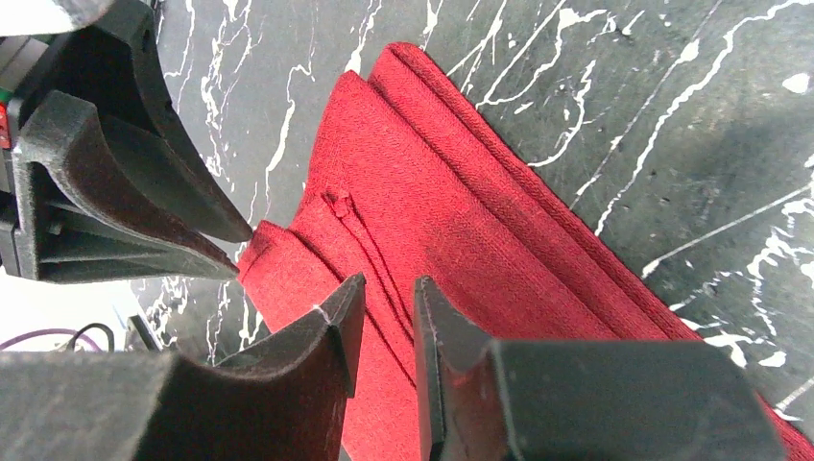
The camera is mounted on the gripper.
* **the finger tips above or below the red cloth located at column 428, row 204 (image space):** Below.
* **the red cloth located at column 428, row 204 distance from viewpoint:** 7.0 inches.
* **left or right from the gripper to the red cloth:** Right.
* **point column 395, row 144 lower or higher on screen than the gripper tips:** Higher.
